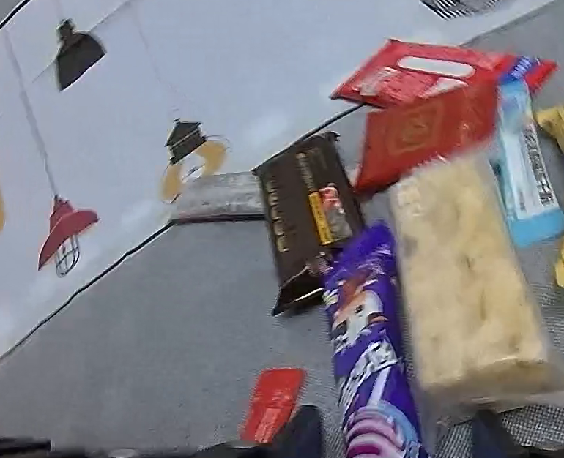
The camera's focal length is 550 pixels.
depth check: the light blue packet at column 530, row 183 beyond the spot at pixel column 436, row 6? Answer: No.
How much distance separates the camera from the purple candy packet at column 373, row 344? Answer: 0.167 metres.
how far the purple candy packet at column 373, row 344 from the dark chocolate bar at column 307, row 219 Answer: 0.101 metres.
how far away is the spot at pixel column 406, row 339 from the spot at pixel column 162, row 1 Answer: 0.391 metres.
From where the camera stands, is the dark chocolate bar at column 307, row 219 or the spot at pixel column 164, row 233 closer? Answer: The dark chocolate bar at column 307, row 219.
